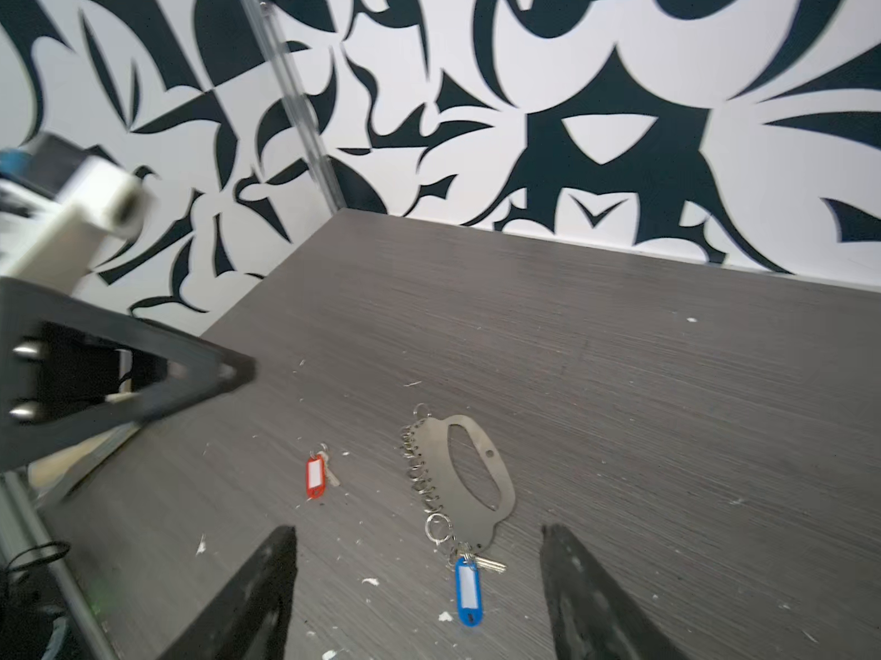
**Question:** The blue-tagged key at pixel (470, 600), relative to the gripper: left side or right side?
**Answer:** right

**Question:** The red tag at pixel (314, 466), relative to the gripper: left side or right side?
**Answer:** left

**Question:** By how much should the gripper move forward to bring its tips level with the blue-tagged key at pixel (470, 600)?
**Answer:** approx. 129mm

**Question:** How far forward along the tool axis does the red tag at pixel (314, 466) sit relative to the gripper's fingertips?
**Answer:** approx. 272mm

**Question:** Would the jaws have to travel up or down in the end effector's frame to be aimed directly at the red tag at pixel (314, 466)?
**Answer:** down

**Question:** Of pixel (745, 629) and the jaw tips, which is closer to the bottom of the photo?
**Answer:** pixel (745, 629)

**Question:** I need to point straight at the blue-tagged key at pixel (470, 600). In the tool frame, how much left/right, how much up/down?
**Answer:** 45mm right, then 256mm down

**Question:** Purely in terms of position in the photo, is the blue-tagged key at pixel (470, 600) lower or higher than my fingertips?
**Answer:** lower

